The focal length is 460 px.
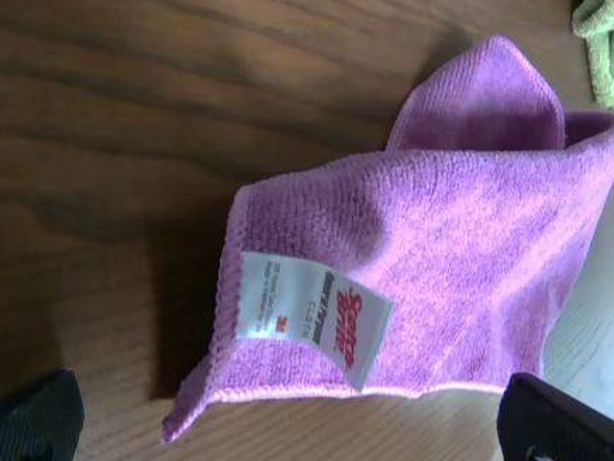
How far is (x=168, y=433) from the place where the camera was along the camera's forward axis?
10.9 centimetres

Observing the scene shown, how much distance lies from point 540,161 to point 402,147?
53 millimetres

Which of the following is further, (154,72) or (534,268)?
(534,268)

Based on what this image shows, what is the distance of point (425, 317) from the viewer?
189 millimetres

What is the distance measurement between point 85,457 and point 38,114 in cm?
8.1

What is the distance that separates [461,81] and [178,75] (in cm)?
13.3

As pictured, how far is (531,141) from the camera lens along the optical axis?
0.231 metres

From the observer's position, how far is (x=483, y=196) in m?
0.153

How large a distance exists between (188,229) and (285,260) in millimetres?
37

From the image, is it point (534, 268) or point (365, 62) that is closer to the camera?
point (365, 62)

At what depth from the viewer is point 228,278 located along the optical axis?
0.327 feet

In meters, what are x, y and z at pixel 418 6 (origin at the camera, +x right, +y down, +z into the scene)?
(0.051, -0.102, 0.211)

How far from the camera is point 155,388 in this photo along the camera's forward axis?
119 mm

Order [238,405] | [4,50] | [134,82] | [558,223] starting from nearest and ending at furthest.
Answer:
1. [4,50]
2. [134,82]
3. [238,405]
4. [558,223]

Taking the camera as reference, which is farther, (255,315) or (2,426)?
(255,315)

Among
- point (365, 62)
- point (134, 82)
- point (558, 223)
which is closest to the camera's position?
point (134, 82)

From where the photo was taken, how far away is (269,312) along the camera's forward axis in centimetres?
10.4

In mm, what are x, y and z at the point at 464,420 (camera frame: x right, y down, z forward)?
(84, 102, 247)

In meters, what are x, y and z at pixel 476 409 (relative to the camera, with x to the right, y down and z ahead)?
(0.095, 0.100, 0.258)

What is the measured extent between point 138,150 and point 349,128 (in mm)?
87

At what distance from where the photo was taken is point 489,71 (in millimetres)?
210

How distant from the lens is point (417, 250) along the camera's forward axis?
157 mm
